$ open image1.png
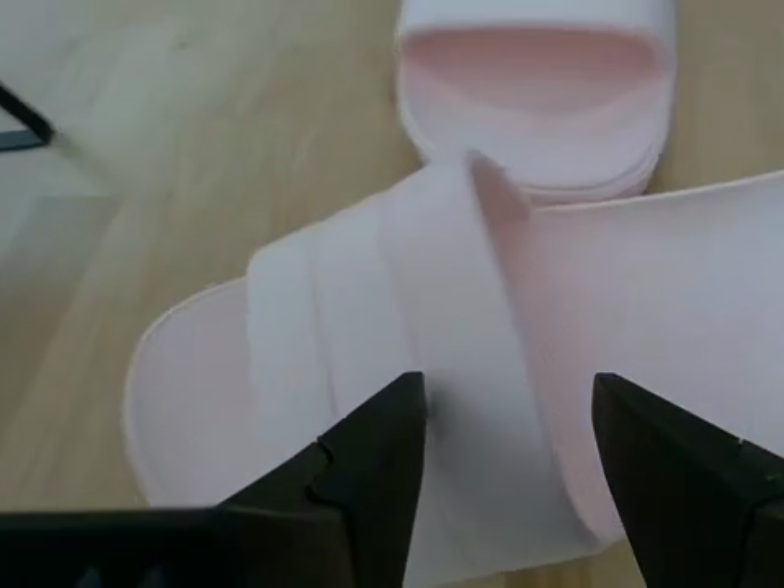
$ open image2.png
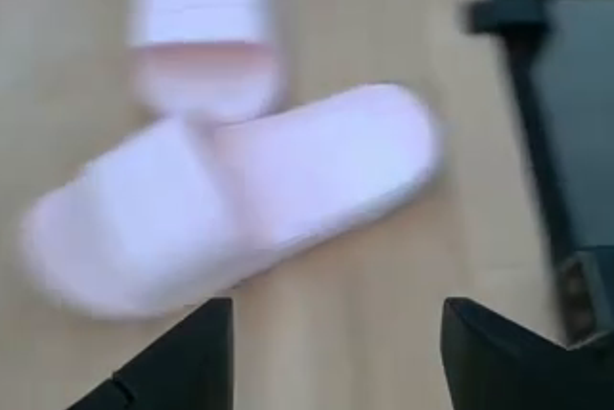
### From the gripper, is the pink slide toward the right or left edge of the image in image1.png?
Right.

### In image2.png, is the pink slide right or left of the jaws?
Left.

